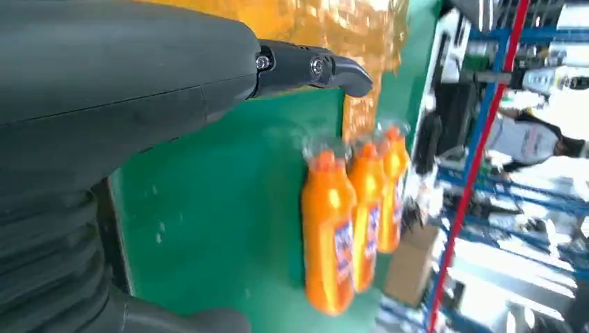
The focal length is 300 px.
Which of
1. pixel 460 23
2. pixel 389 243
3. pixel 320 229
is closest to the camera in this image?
pixel 320 229

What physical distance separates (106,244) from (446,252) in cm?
220.7

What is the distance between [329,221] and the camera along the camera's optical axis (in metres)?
0.39

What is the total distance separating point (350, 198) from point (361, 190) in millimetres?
65

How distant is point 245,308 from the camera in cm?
37.9

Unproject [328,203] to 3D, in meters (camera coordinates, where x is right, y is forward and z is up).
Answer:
(0.038, 0.381, -0.046)

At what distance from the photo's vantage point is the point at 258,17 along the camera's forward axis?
0.28 meters

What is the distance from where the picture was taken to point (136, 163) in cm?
21.7

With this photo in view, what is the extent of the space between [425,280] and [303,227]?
2.261 feet

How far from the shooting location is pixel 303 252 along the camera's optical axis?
46.9 cm

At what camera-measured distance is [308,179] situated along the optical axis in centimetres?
39.7

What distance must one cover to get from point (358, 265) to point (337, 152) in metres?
0.23

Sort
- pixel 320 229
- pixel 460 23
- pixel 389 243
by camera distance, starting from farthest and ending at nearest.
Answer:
pixel 460 23 → pixel 389 243 → pixel 320 229

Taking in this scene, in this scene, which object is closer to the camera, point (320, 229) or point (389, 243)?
point (320, 229)

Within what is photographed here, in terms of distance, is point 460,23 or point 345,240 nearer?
point 345,240

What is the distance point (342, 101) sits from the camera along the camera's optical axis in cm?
45.2

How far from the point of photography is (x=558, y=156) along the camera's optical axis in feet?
6.20

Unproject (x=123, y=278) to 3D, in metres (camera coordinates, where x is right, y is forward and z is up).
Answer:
(-0.139, 0.232, -0.087)

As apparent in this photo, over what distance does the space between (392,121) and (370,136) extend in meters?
0.15

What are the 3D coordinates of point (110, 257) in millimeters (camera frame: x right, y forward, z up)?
(-144, 225, -69)

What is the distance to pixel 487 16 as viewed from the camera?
746mm

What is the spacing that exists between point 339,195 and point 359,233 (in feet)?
0.43
